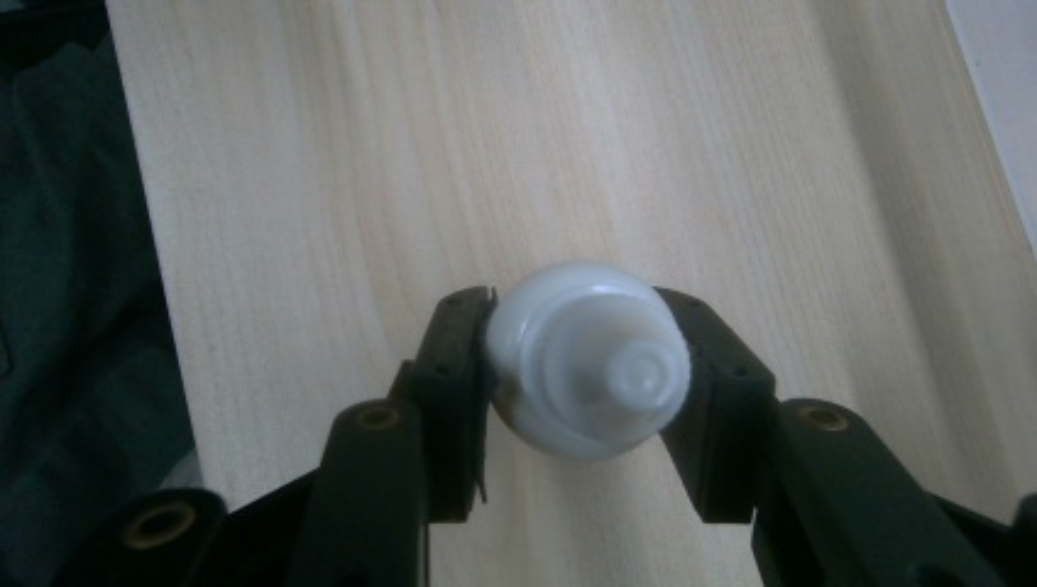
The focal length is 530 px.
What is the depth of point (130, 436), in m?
0.18
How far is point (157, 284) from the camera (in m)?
0.18
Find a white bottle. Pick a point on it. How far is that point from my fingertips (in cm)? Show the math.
Where the fingertips would meet: at (559, 324), depth ~ 11.2 cm
White bottle: at (583, 372), depth ~ 7.3 cm
Forward = object depth - fingertip depth = 7.3 - 11.2 = -3.9 cm
Right of the fingertips ~ 0.0 cm
Down from the fingertips ~ 0.4 cm
Straight-line distance = sqrt(forward**2 + right**2 + down**2) = sqrt((-3.9)**2 + 0.0**2 + 0.4**2) = 3.9 cm
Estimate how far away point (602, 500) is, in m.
0.13
